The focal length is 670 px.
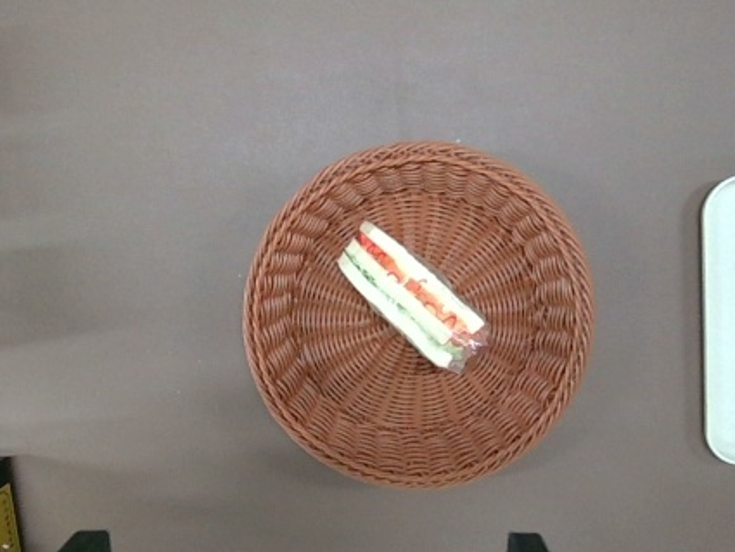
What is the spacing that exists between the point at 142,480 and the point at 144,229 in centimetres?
23.9

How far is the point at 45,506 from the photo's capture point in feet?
2.075

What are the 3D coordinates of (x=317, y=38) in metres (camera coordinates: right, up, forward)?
(-0.044, 0.204, 0.596)

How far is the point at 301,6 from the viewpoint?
59.4 centimetres

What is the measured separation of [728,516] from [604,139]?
1.233 feet

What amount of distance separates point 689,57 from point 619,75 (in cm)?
6.1

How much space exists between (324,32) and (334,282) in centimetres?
21.7

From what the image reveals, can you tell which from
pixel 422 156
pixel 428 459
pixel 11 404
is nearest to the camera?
pixel 422 156

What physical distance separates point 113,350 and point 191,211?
0.490ft

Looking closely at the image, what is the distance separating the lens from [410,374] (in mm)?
604

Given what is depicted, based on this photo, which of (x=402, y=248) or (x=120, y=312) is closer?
(x=402, y=248)

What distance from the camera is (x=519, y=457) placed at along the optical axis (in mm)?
566

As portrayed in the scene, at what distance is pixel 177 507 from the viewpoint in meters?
0.631

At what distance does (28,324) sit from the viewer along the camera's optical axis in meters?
0.619

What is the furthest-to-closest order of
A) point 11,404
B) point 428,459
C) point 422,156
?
1. point 11,404
2. point 428,459
3. point 422,156

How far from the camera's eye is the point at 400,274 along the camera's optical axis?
531 mm

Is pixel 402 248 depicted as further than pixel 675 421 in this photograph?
No

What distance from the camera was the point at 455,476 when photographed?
56.8cm

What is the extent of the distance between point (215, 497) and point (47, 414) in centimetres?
17.8

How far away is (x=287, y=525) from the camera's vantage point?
63.1cm

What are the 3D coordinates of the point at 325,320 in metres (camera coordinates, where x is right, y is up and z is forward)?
(-0.037, -0.041, 0.602)

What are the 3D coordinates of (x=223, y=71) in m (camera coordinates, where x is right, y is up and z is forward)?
(-0.126, 0.177, 0.599)

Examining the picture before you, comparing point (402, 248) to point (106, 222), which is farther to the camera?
point (106, 222)
